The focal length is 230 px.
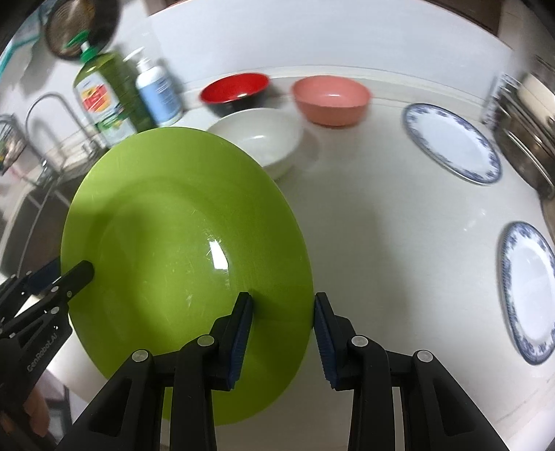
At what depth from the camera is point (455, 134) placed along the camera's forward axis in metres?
0.294

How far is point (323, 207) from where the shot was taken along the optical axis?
0.779 feet

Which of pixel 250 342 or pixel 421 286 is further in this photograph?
pixel 421 286

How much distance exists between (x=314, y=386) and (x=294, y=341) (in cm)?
8.9

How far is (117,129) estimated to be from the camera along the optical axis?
31.4 cm

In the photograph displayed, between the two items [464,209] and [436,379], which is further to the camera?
[464,209]

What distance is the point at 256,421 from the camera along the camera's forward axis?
0.444ft

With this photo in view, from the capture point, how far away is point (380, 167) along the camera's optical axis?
0.859 feet

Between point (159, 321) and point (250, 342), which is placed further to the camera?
point (159, 321)

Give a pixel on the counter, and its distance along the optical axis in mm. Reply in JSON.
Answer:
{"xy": [369, 243], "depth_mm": 210}

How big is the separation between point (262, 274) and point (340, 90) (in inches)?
13.46

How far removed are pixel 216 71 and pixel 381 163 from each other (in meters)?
0.340

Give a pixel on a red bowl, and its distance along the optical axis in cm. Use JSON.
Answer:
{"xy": [235, 88], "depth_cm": 34.1}

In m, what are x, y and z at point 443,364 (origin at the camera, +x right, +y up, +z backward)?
(0.156, -0.127, -0.135)

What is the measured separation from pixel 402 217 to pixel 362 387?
21.3cm

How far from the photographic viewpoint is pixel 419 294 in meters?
0.176

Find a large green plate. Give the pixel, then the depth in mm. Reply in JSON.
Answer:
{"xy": [169, 224], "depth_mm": 134}

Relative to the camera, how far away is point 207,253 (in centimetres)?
13.1

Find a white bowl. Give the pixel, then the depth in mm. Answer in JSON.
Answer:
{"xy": [260, 137], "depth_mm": 285}

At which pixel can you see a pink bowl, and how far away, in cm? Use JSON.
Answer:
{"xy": [331, 97], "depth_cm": 32.6}

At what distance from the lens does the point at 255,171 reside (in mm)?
116

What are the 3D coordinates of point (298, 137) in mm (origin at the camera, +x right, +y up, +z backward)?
(22, 96, -232)
